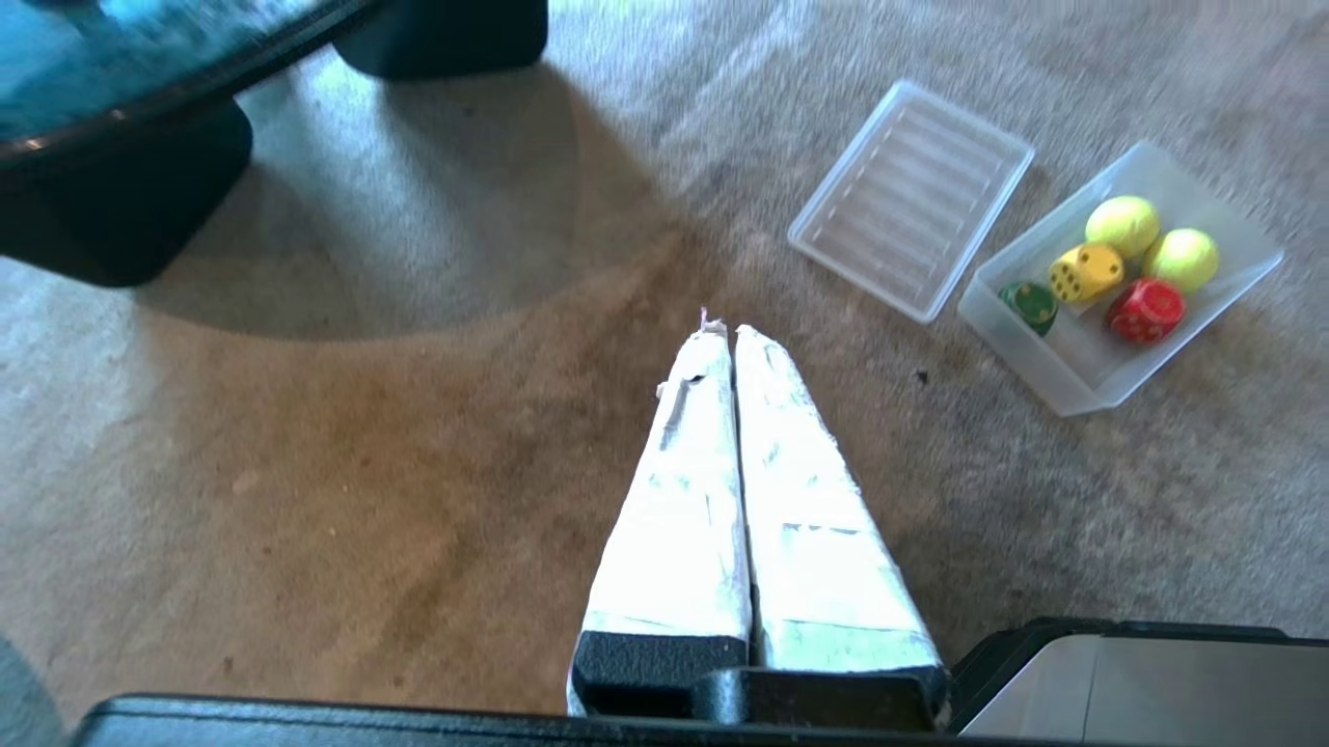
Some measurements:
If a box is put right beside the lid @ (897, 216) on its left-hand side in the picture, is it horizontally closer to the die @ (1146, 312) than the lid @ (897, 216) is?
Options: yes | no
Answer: no
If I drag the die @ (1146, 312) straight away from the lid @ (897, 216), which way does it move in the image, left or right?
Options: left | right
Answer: right
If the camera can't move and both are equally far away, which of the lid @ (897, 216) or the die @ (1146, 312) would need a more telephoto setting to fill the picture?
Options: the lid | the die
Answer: the die
